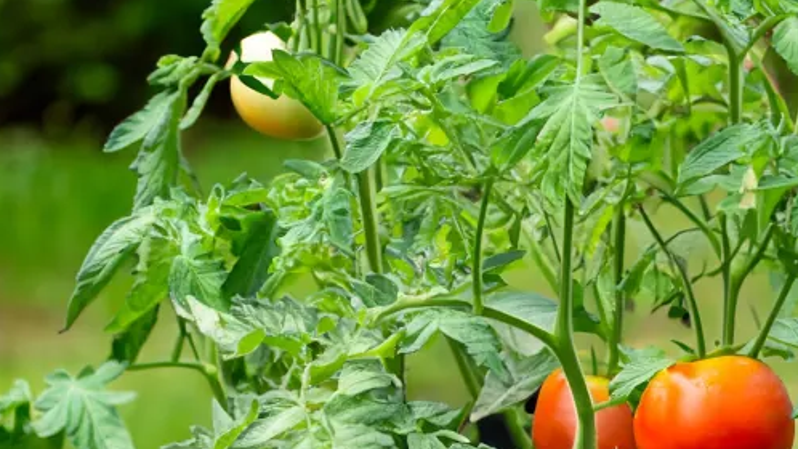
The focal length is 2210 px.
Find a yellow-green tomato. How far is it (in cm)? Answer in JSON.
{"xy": [265, 106], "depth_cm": 103.8}
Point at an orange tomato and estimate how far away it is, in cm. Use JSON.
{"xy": [715, 427], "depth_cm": 94.9}
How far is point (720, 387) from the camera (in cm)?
95.5
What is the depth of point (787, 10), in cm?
91.5
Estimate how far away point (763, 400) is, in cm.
96.0
